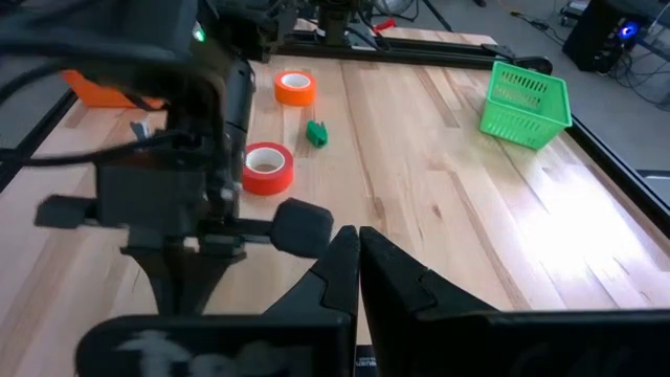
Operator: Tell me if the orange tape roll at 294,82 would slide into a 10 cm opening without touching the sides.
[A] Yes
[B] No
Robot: [A] Yes
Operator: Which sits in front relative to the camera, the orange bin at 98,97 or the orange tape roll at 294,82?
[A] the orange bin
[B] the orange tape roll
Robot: [A] the orange bin
